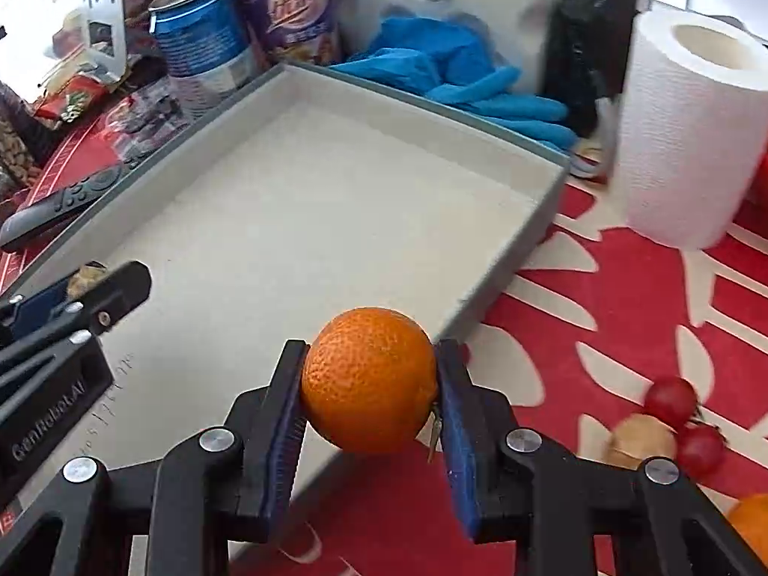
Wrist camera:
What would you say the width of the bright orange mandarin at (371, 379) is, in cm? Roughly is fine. Roughly 3cm.
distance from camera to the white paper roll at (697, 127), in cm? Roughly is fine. Roughly 15cm.
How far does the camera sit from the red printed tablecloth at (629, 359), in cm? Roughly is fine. Roughly 17cm.
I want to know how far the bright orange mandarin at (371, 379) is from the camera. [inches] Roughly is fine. Roughly 4in.
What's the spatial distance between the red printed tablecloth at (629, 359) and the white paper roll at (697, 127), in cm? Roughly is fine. Roughly 10cm.
